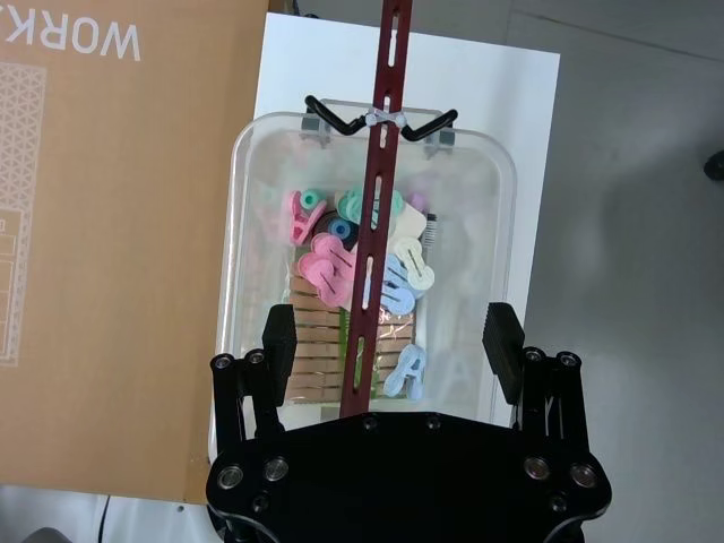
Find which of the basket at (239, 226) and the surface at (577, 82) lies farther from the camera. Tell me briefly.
The surface at (577, 82), by depth.
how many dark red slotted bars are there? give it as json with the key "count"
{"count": 1}
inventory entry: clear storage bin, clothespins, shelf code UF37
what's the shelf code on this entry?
the shelf code is UF37.
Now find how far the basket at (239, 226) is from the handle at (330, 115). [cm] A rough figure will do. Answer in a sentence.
I'd say 10 centimetres.
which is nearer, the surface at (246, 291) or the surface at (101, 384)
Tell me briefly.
Looks like the surface at (246, 291).
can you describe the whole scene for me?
a clear plastic bin holding pastel and wooden clothespins sits on a white surface, with a dark red slotted bar running across it. a big cardboard box is on the left and a grey floor shows on the right. the black jaws of a gripper reach in from the bottom.
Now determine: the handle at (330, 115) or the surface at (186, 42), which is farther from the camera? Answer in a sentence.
The surface at (186, 42), it's more distant.
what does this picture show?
it's a view from above, past a black gripper, of a see-through tub with colorful clothespins in it and a dark red slotted bar over it.
